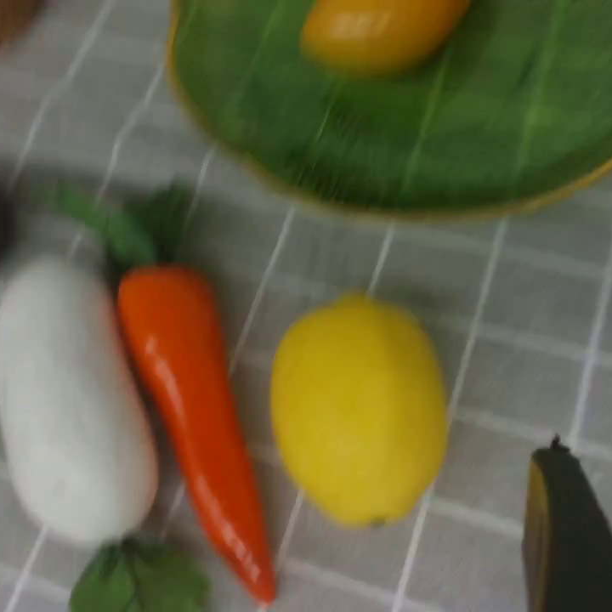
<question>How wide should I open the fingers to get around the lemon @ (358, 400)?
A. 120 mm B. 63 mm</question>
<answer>B</answer>
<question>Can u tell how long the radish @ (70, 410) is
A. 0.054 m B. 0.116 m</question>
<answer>B</answer>
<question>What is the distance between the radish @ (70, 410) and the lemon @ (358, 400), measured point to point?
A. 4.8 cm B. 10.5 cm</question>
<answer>B</answer>
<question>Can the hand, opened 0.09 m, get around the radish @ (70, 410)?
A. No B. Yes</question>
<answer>B</answer>
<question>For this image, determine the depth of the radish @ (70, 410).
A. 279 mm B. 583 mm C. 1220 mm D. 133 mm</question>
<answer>A</answer>
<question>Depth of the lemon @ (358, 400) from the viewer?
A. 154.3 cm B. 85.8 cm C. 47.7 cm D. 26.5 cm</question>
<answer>D</answer>
